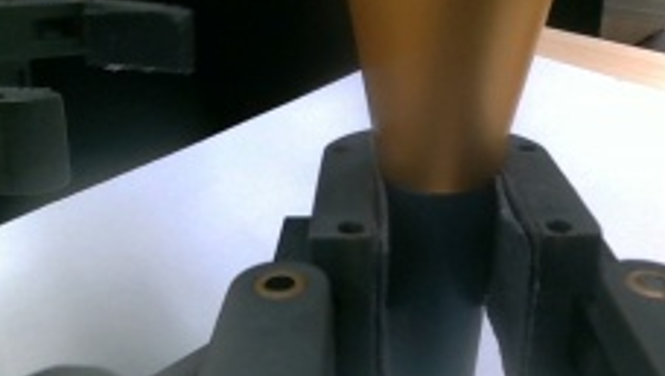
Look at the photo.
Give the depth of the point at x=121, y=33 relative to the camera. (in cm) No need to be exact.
around 24 centimetres

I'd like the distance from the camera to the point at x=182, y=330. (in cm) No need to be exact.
around 33 centimetres

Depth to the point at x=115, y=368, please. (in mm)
around 314 millimetres

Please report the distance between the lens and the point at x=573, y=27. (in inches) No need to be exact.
around 51 inches

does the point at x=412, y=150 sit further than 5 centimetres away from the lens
yep

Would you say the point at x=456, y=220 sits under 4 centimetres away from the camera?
nope

